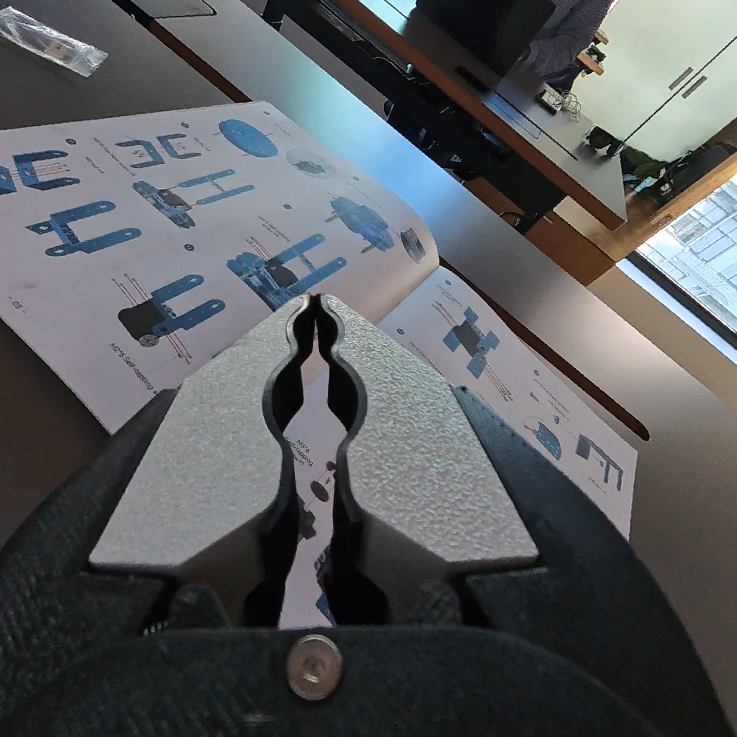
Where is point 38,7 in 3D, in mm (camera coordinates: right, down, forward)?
(-227, -248, 282)

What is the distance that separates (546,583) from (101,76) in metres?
0.368

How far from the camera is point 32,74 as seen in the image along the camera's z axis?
249 mm

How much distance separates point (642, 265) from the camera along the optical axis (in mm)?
3313

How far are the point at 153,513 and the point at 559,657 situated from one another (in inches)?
2.22

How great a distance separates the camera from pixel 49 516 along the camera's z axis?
67 millimetres

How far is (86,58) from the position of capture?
278 millimetres

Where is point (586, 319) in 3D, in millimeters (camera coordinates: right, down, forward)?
(208, -53, 484)

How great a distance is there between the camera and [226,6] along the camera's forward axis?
0.441 m

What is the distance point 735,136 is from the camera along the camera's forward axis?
8.020ft

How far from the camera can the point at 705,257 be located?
3277 millimetres

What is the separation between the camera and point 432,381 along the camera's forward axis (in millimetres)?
100

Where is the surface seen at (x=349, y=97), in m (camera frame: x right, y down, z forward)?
(-0.024, -0.290, 0.479)

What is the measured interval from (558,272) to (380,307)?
289 mm

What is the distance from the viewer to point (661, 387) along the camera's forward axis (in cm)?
49.0
